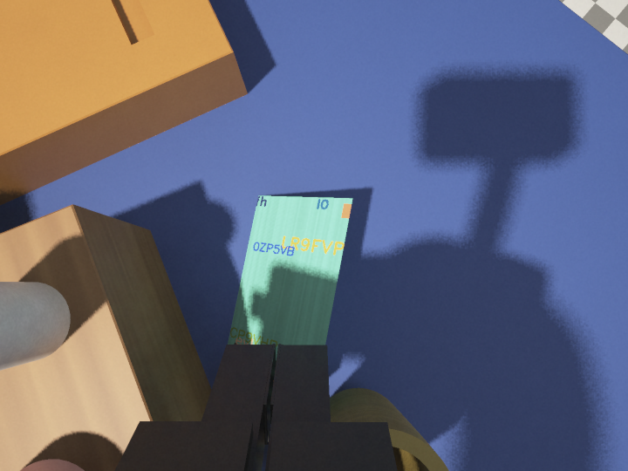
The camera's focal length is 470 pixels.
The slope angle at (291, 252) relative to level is 41°.
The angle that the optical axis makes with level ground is 84°.
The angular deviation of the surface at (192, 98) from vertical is 0°.
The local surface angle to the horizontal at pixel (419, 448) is 0°.
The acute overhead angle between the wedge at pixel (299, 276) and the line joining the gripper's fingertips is 79°.
